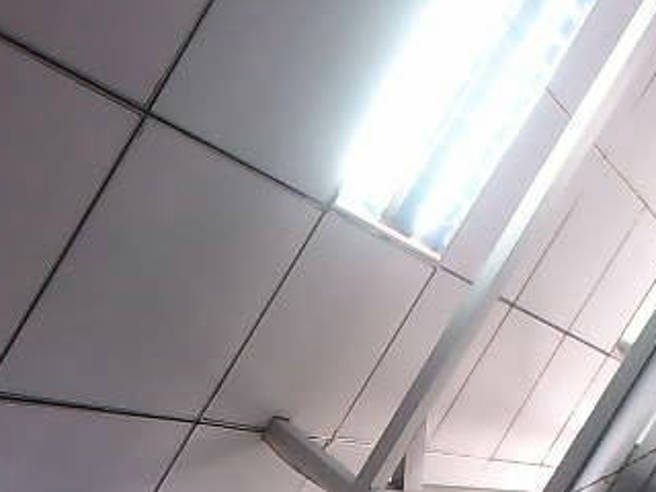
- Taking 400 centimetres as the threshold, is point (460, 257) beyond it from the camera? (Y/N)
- N
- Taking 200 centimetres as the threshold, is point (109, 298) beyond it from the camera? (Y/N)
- N
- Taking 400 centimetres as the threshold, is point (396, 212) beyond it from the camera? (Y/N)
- N
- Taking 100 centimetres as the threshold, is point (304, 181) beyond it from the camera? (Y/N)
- Y
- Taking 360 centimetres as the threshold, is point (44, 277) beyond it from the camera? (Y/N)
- N
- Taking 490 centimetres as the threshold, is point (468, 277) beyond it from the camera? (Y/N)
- N
